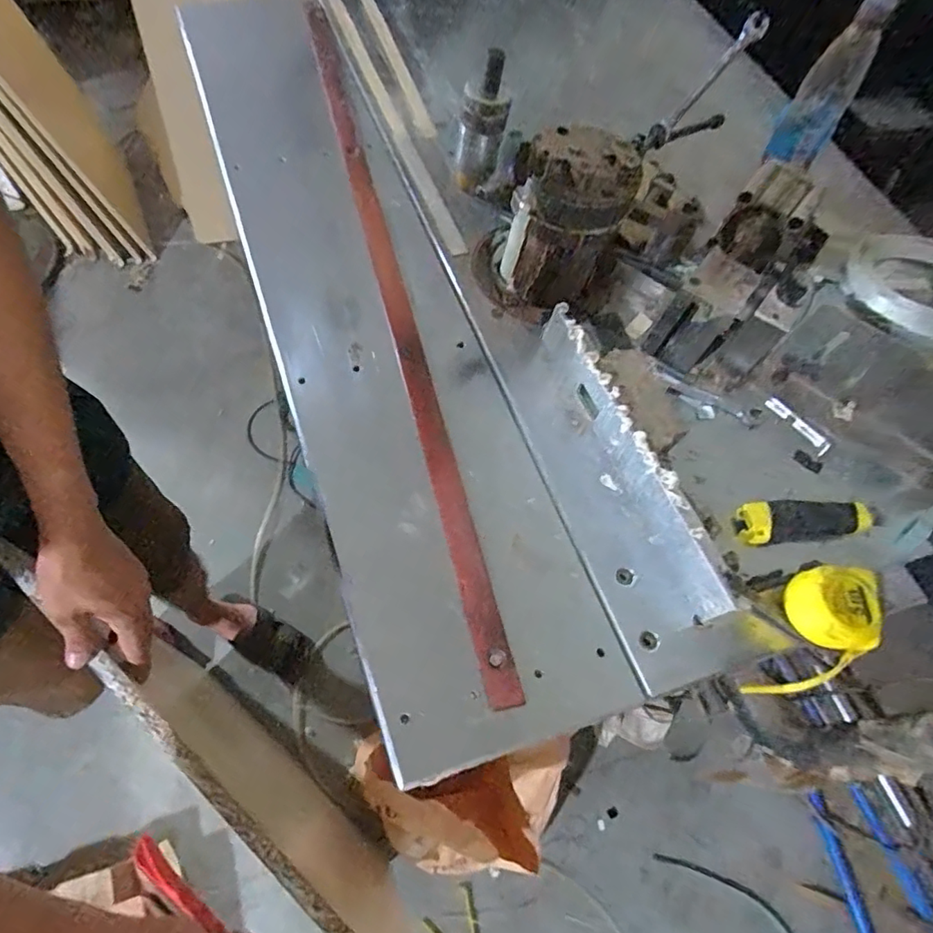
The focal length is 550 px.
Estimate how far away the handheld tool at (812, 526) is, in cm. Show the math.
Opposite edges: (731, 527), (875, 517)
Physical size across the line of sight ≈ 13.7 cm
Size in the image = √((875 − 731)² + (527 − 517)²) = 144 px
Depth = focal length × physical size / size in the image = 550 × 13.7 / 144 = 52.3 cm
